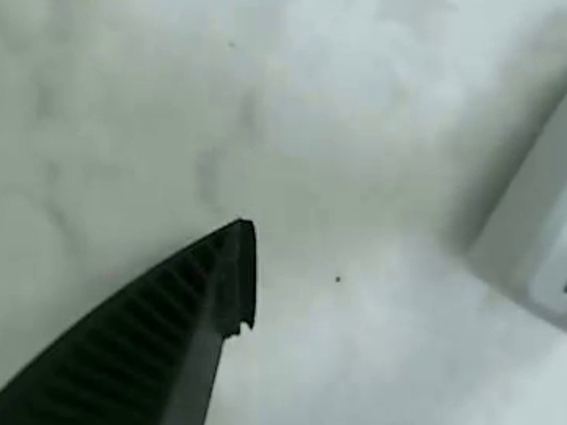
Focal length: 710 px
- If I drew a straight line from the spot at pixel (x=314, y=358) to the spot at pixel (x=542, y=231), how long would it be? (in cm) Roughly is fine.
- 5 cm
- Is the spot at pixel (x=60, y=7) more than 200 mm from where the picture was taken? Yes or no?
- No
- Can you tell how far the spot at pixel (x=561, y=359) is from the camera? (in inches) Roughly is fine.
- 6 in
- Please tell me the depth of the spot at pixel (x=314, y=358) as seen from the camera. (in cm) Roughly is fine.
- 14 cm
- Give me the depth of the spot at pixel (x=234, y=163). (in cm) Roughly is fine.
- 13 cm
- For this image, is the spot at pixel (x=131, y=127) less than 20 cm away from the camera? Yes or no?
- Yes
